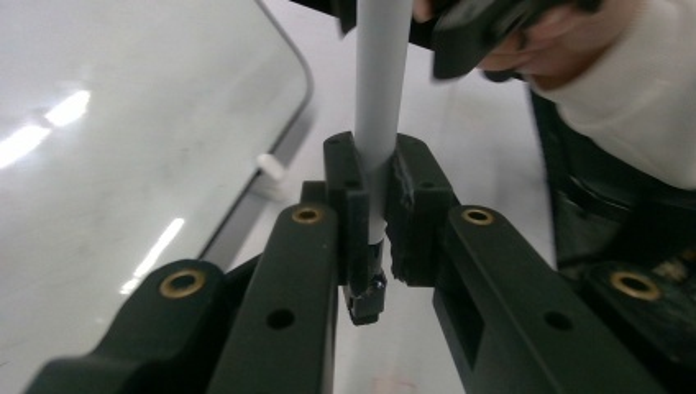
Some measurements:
(1) Pixel (485, 127) is less than 16 centimetres from camera, true? Reply YES or NO.
Solution: NO
(2) Is pixel (499, 151) nearer the camera than the grey marker seen at (380, 91) is? Reply YES or NO.
Solution: NO
(3) Distance to pixel (138, 74) exceeds distance to pixel (503, 255) by how much?
Solution: Approx. 12.0 centimetres
(4) what's the real distance the grey marker seen at (380, 91) to pixel (235, 109)
Solution: Approx. 16.7 centimetres
(5) Which one is more in the foreground, pixel (235, 109) or pixel (133, 91)?
Solution: Pixel (133, 91)
(6) Compute the depth of pixel (468, 332) in camera coordinates.
Solution: Approx. 7.6 centimetres
